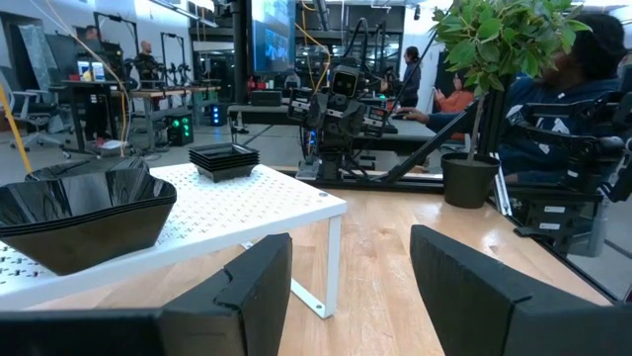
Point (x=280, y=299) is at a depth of 3 inches.
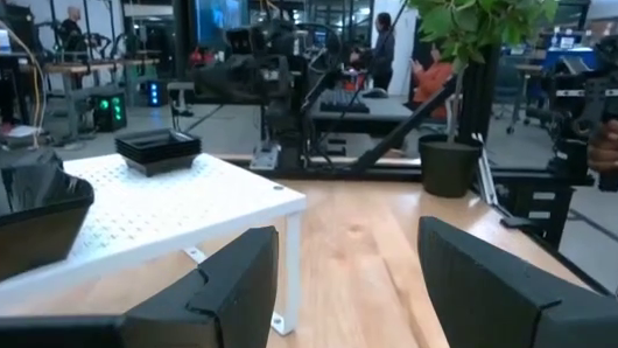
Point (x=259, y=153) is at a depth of 33 inches.
